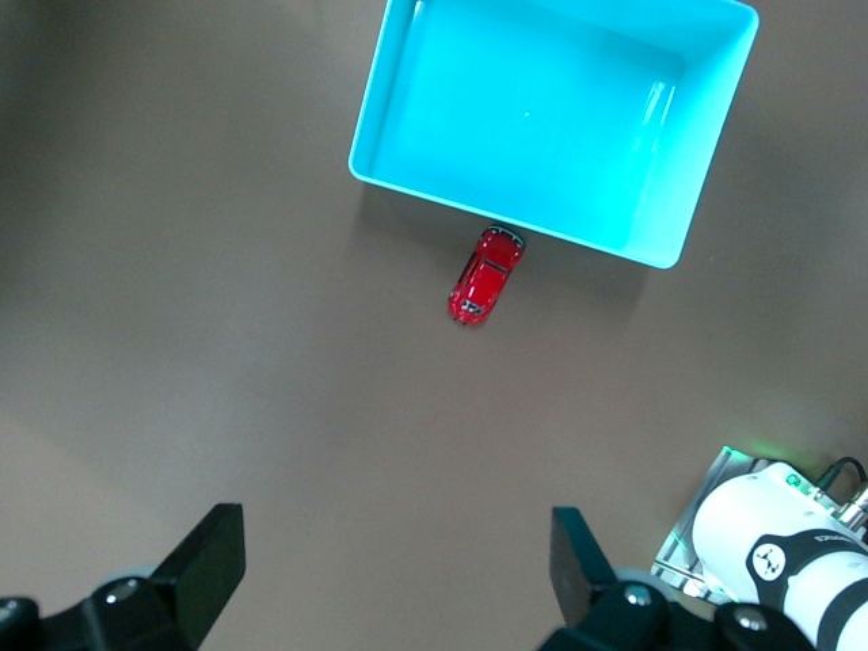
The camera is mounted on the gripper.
Where along the depth axis is the box, counting from the camera? -> 50.8 cm
How far is the beetle located at (486, 275) located from the box located at (556, 124)? -> 16.3 cm
Longest visible extent of the beetle? -> 10.2 cm
